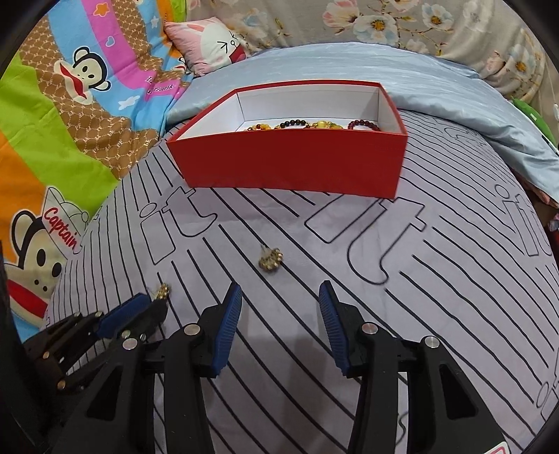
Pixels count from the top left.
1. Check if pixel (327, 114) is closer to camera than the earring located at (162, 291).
No.
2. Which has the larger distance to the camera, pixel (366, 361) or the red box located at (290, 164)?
red box located at (290, 164)
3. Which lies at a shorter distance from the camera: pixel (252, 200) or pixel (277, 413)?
pixel (277, 413)
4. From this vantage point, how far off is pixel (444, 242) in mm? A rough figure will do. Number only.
141
